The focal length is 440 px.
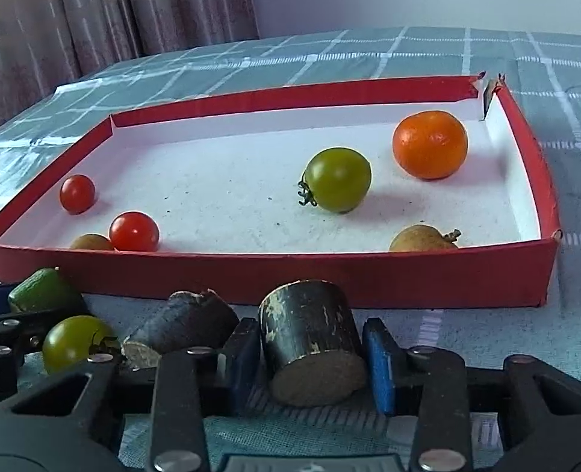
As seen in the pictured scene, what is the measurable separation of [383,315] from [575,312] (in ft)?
0.27

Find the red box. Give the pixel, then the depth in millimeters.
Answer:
(256, 279), 182 millimeters

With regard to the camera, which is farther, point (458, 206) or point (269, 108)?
point (269, 108)

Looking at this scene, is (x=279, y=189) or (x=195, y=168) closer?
(x=279, y=189)

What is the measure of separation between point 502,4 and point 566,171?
2.953 ft

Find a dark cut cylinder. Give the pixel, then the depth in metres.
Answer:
(313, 345), 0.122 metres

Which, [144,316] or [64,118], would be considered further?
[64,118]

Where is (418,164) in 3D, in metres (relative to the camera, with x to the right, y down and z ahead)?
(0.070, -0.039, 0.239)

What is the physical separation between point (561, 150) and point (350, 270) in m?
0.19

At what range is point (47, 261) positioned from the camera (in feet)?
0.70

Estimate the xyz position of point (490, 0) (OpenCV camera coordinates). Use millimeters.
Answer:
(479, -567, 902)

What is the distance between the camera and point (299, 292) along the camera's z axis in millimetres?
137

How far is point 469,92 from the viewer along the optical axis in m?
0.29

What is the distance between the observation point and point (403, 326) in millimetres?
172

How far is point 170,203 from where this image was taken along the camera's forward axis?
0.923 feet

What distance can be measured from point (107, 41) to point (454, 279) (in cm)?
105.0

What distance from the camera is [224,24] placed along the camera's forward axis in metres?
1.33

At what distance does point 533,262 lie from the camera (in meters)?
0.15

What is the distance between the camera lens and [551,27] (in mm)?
846
